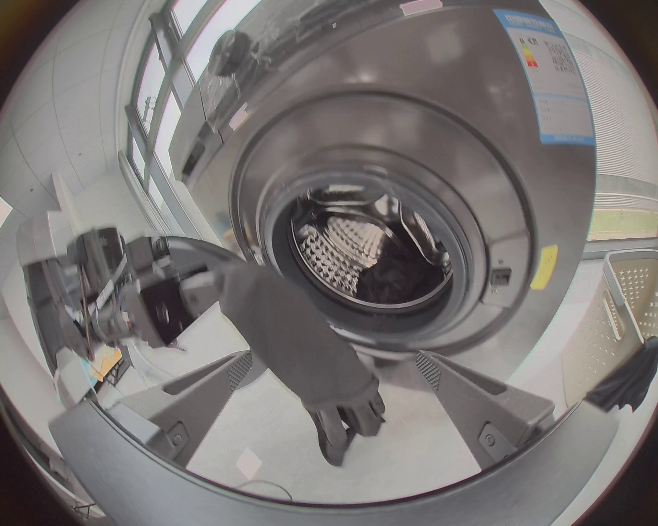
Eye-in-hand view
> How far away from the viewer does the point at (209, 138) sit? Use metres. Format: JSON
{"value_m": 0.186}
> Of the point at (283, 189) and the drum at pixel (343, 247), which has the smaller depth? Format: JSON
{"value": "point at (283, 189)"}
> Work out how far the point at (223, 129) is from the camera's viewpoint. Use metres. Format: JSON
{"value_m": 0.170}
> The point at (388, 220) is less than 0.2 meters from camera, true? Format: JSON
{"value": false}
